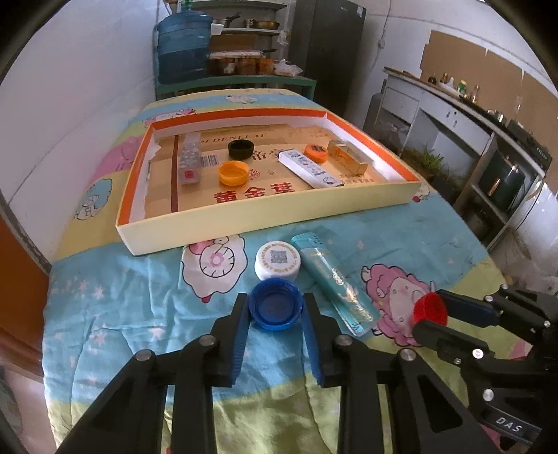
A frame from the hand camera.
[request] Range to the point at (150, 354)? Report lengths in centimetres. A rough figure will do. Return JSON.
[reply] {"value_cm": 7}
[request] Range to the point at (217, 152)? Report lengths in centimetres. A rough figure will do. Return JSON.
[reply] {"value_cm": 24}
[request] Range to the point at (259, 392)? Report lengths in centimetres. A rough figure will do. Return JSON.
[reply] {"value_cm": 9}
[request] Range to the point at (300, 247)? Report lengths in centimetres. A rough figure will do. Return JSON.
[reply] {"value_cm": 15}
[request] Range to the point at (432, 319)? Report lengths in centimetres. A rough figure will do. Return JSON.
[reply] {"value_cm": 11}
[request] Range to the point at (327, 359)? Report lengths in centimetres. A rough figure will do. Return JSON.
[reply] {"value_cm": 7}
